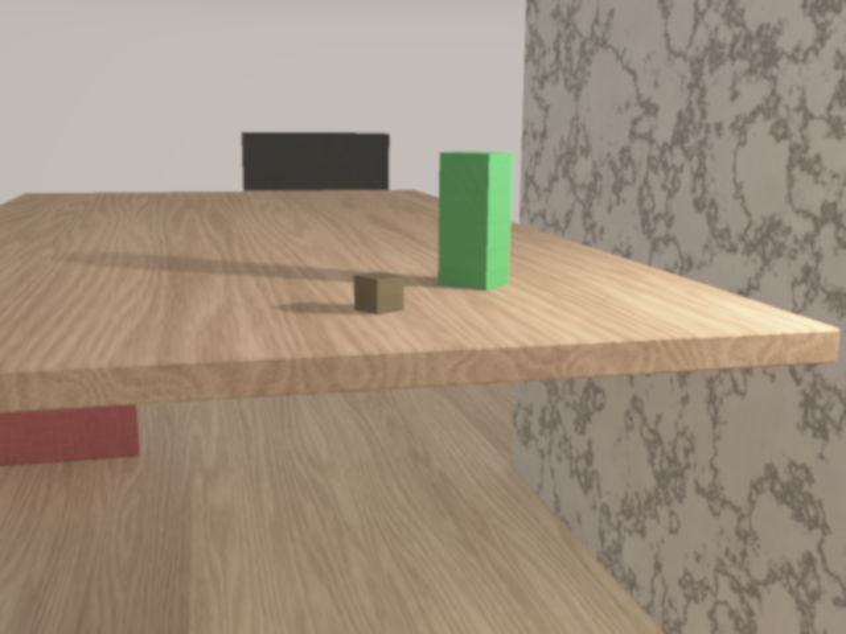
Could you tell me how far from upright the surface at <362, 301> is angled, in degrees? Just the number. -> 0
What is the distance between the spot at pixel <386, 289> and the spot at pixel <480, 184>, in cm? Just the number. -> 17
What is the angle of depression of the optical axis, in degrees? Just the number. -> 12
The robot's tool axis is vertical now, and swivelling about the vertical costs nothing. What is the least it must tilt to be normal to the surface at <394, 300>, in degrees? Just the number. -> 90
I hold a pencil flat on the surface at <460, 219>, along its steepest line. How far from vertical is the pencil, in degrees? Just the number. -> 0
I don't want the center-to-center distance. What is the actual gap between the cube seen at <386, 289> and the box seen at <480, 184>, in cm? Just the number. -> 12
